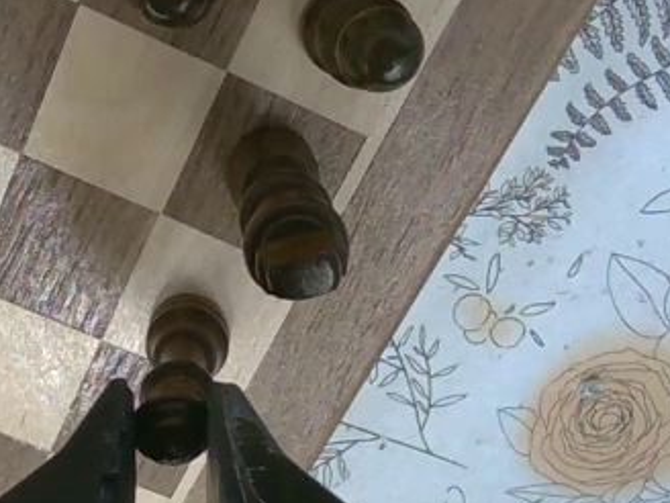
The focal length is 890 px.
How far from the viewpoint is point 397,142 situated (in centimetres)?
17.6

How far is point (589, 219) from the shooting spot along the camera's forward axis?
21.4 centimetres

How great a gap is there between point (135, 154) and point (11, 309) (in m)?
0.043

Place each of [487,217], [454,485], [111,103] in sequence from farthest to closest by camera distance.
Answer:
[454,485] > [487,217] > [111,103]

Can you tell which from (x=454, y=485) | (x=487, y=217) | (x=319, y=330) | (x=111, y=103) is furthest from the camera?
(x=454, y=485)

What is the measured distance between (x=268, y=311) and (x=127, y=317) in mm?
29

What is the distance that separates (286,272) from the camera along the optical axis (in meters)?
0.125

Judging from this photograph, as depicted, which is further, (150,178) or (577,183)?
(577,183)

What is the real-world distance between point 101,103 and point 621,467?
0.532 ft

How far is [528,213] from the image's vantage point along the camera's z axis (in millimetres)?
212

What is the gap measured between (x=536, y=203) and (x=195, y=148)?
8.3cm

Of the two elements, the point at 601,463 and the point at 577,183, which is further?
the point at 601,463

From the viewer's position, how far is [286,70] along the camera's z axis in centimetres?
16.8

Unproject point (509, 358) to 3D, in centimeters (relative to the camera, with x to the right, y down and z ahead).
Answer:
(4.1, 2.6, 22.4)

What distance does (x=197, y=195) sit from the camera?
173mm

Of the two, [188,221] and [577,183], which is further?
[577,183]

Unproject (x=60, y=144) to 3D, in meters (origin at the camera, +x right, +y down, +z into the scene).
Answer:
(-0.053, -0.021, 0.166)

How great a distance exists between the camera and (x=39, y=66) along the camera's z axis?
160 mm

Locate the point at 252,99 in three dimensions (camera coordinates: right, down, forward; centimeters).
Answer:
(-1.6, -2.9, 16.9)

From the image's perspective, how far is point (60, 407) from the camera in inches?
7.29

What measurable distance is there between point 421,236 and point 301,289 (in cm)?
6.2

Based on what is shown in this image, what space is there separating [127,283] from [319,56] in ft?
0.197

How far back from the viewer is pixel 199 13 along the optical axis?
0.505ft
